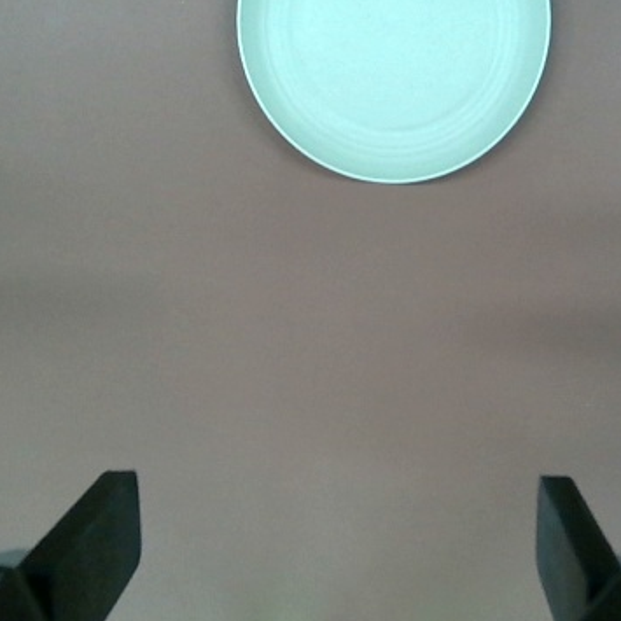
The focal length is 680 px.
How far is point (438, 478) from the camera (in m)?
0.61
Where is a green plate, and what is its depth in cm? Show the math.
Position in the image: (394, 13)
Edges: (238, 20), (550, 20)
Size in the image = 550 - 238 = 312 px
True size ~ 22.6 cm
Distance = focal length * true size / size in the image = 680 * 22.6 / 312 = 49.3 cm
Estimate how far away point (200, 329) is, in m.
0.58
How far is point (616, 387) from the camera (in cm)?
58.2
